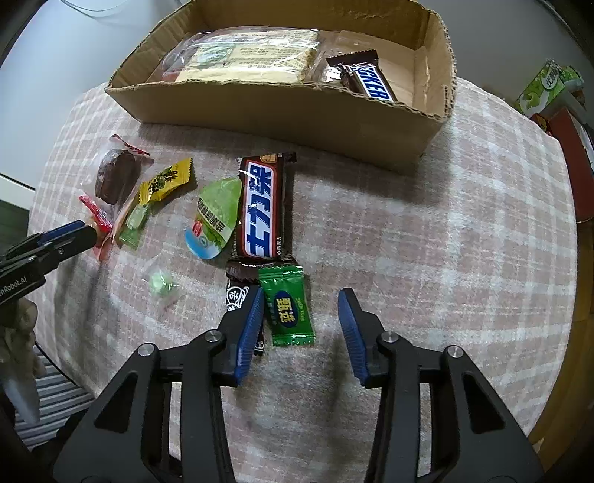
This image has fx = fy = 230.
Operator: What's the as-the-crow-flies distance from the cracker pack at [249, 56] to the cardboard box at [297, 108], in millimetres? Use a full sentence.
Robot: Measured point to point, the cracker pack at [249, 56] and the cardboard box at [297, 108] are 66 millimetres apart.
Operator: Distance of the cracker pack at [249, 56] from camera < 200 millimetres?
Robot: Yes
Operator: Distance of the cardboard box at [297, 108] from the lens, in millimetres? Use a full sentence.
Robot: Along the camera's viewing axis, the cardboard box at [297, 108] is 101 millimetres out.
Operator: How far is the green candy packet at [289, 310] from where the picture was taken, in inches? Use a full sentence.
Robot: The distance between the lens and the green candy packet at [289, 310] is 4.7 inches.
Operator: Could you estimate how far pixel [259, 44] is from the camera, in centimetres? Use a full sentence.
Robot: From where the picture was taken, pixel [259, 44] is about 12.1 centimetres away.
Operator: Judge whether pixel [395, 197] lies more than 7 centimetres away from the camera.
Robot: Yes
